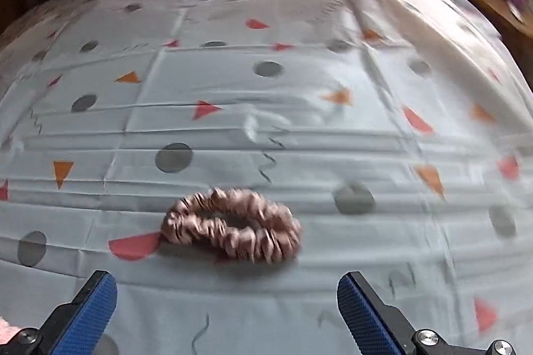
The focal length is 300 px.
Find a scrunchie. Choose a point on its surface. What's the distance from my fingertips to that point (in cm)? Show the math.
Where the fingertips would meet: at (228, 272), depth ≈ 12.9 cm
Scrunchie: at (234, 232), depth ≈ 17.8 cm
Ahead = object depth − fingertip depth = 17.8 − 12.9 = 4.9 cm
Right of the fingertips ≈ 0.4 cm
Down from the fingertips ≈ -1.1 cm
Straight-line distance = √(ahead² + right² + down²) = √(4.9² + 0.4² + (-1.1)²) = 5.0 cm
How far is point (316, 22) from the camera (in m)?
0.344
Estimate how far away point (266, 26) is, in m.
0.363
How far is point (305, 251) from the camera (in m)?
0.183
